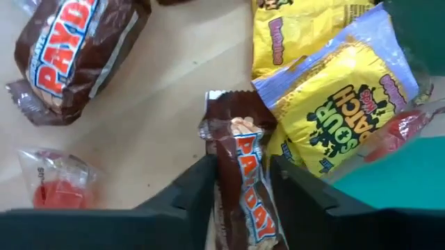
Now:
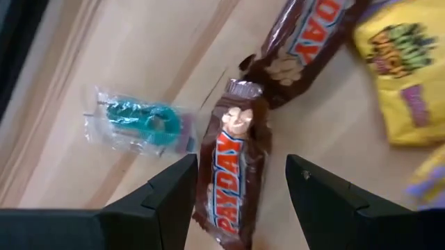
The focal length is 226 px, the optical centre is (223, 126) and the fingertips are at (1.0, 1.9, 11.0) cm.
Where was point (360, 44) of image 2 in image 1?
out of view
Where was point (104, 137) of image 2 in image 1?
out of view
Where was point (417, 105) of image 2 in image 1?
[277, 37]
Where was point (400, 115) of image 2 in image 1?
[264, 44]
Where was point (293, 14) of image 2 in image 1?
out of view
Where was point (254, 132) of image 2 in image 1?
out of view
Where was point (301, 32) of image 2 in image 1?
out of view
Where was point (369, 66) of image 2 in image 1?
[253, 1]
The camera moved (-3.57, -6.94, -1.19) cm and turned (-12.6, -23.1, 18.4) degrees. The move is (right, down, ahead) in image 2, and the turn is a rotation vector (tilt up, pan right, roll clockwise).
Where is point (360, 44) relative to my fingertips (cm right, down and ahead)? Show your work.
In image 1: out of view, so can't triangulate
Depth by eye ≈ 9.8 cm
Right of the camera = (x - centre x) × depth / focal length = (360 - 223) × 9.8 / 226 = 5.9 cm
Down from the camera = (y - centre y) × depth / focal length = (44 - 126) × 9.8 / 226 = -3.6 cm
Offset = (right, down, depth) - fingertips = (5.9, -3.6, 9.8) - (1.0, 1.9, 11.0) = (4.9, -5.5, -1.2) cm
If I closed now, would that point be between the fingertips? no
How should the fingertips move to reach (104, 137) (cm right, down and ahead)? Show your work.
In image 1: out of view, so can't triangulate
Depth by eye ≈ 13.8 cm
Right of the camera = (x - centre x) × depth / focal length = (104 - 223) × 13.8 / 226 = -7.3 cm
Down from the camera = (y - centre y) × depth / focal length = (137 - 126) × 13.8 / 226 = 0.7 cm
Offset = (right, down, depth) - fingertips = (-7.3, 0.7, 13.8) - (1.0, 1.9, 11.0) = (-8.3, -1.2, 2.8) cm
If I closed now, would that point be between the fingertips? no
